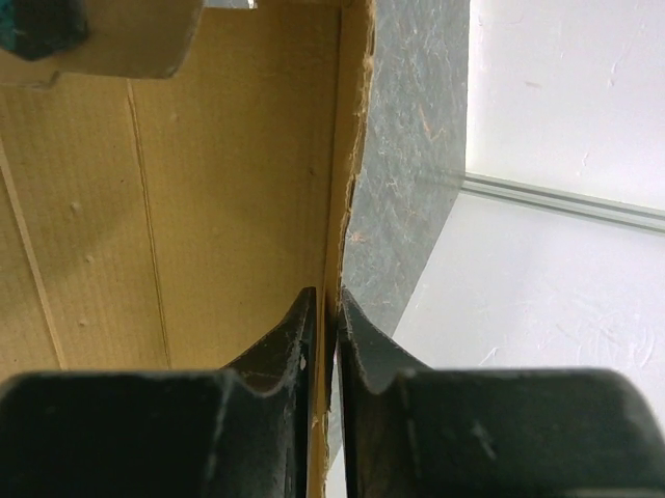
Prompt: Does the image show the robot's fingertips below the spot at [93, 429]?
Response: No.

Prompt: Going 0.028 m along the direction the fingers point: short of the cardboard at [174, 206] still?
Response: yes

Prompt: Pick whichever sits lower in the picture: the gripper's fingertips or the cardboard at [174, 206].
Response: The gripper's fingertips are lower in the picture.

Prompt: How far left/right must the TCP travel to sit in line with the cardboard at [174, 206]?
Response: 0.063 m left to line up with the cardboard at [174, 206].

